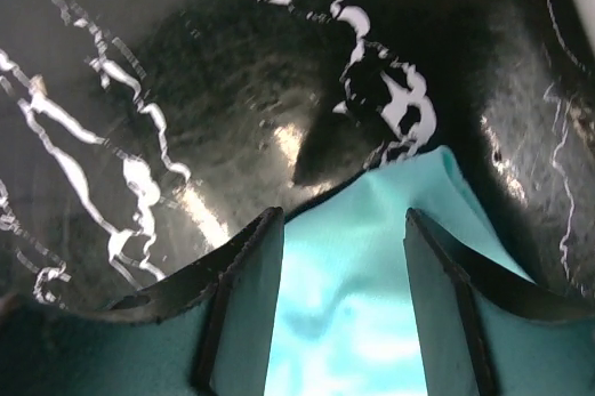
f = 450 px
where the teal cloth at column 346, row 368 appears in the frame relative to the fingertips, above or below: Below.
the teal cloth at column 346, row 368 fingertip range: 7.9 cm.
